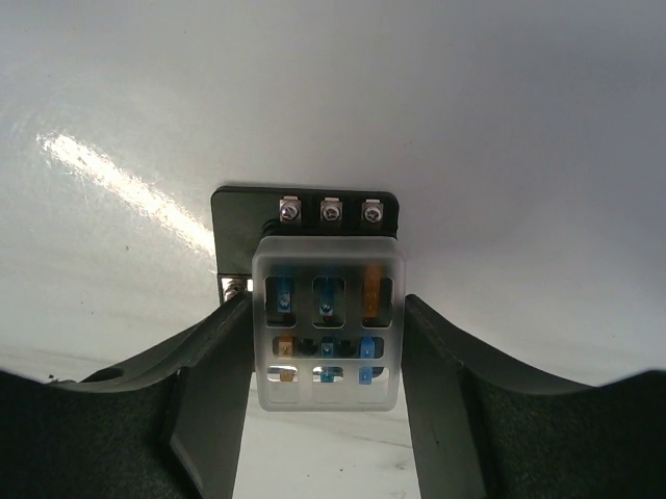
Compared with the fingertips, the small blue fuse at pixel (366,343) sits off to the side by 1.6 cm right.
